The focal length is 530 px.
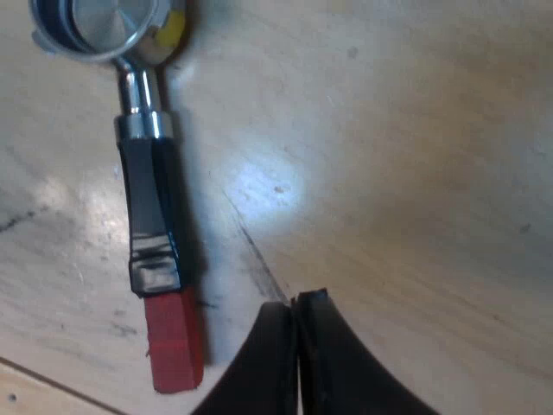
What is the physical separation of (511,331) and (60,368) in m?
0.228

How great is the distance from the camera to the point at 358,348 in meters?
0.091

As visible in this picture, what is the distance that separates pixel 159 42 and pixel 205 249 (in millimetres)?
99

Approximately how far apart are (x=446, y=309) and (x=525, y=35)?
0.428 feet

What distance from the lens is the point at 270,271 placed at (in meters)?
0.261

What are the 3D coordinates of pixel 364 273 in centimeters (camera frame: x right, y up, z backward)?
(3.9, -2.8, -25.7)

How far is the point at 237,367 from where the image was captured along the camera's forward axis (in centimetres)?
8.7

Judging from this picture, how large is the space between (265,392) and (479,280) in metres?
0.198

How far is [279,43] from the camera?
24.9 centimetres

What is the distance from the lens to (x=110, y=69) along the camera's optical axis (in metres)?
0.258

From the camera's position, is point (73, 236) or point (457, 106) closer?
point (457, 106)

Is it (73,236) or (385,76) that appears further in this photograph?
(73,236)

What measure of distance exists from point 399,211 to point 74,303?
0.171 meters

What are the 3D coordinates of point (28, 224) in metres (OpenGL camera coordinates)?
(-0.130, -0.004, -0.272)

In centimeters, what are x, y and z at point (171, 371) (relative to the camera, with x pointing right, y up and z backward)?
(-5.2, -7.2, -24.7)

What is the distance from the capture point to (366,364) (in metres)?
0.085

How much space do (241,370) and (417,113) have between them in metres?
0.189

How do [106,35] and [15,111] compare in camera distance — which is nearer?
[106,35]

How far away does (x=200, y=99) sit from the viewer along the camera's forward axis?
0.838 ft

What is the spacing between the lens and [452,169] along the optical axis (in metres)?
0.247

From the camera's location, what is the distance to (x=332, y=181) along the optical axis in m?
0.254
